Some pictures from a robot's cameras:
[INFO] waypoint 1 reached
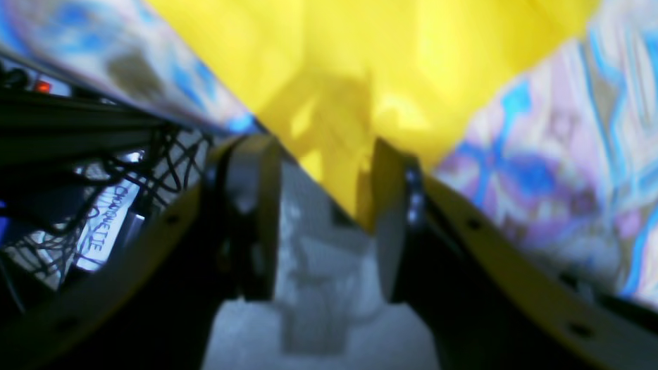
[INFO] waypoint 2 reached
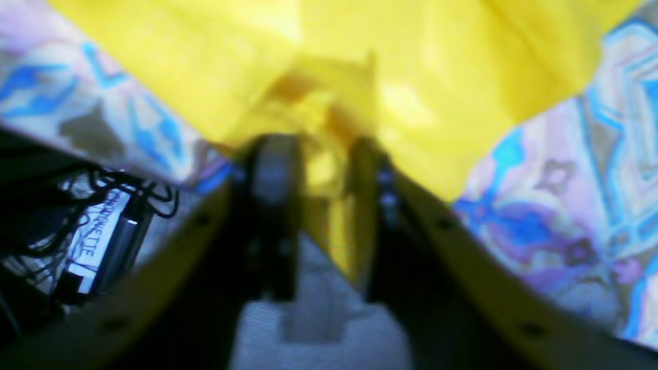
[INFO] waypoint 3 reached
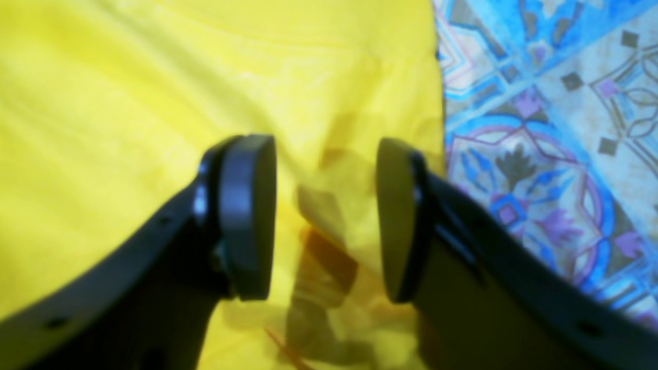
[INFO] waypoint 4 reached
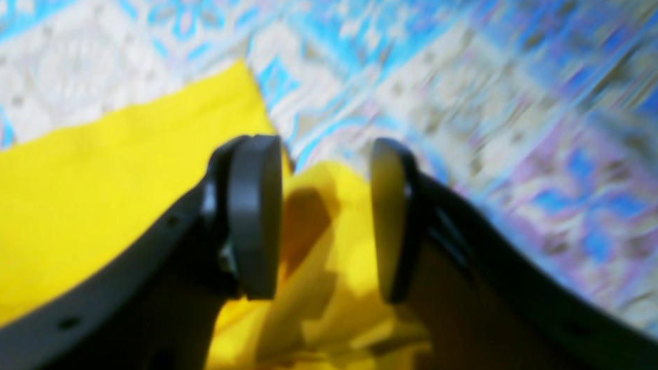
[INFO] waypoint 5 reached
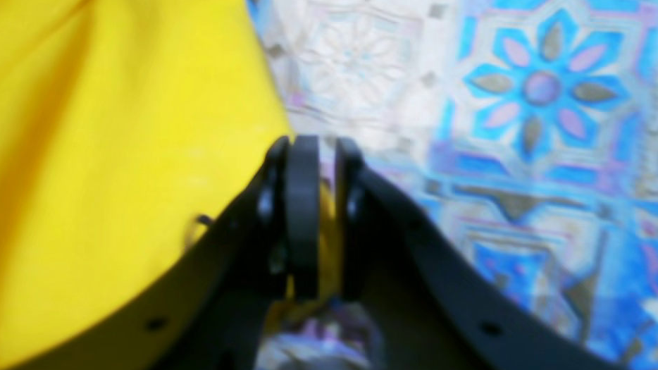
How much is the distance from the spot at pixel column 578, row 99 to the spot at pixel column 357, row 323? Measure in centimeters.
14
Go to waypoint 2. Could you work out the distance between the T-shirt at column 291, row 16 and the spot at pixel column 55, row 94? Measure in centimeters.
7
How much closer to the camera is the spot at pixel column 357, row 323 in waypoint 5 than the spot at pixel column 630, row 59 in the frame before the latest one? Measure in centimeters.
9
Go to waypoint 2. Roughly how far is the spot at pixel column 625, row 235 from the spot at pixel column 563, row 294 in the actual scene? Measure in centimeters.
3
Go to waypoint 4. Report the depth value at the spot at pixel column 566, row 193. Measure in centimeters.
22
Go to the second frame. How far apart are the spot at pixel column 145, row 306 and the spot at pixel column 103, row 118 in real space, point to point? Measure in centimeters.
7
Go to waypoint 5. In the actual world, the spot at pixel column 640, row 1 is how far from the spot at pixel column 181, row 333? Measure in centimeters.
22
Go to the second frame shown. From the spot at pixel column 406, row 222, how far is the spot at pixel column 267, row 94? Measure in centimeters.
5
